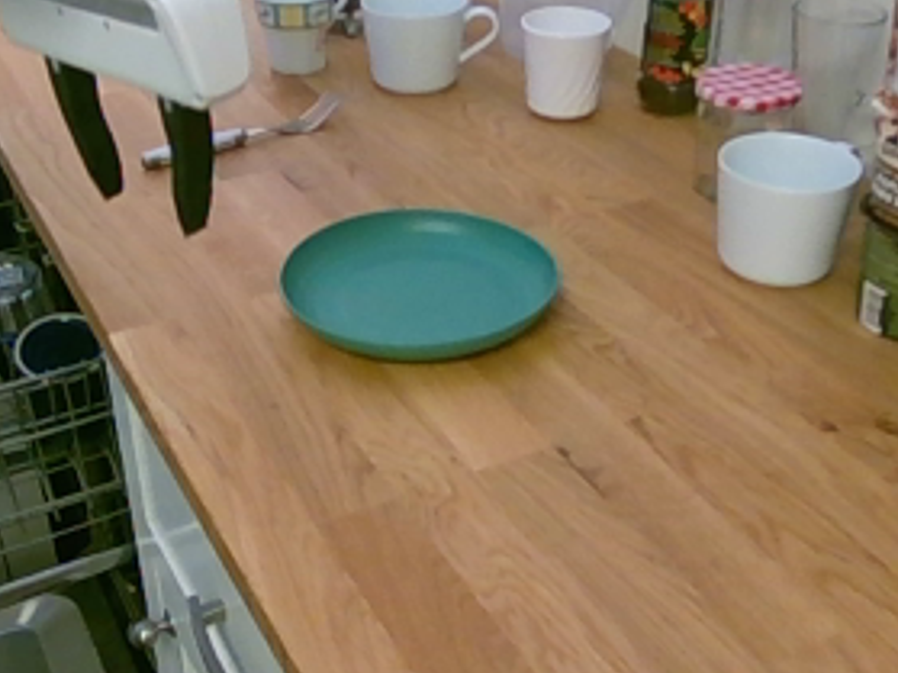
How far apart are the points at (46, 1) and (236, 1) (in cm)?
13.7
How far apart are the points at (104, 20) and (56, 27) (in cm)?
5.4
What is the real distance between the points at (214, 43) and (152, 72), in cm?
4.8
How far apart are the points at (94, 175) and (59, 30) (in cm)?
10.3
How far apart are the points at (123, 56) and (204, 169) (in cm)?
8.1
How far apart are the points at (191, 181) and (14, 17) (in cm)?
15.4
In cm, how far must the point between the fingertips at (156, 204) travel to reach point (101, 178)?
4.3
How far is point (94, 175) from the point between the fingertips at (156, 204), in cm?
4.8
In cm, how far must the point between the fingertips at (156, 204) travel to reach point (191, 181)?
6.2
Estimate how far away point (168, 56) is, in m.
0.671
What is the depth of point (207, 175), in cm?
74.9
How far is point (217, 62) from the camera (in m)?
0.666
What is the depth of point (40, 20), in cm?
74.2
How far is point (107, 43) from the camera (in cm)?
70.5
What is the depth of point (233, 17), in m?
0.667
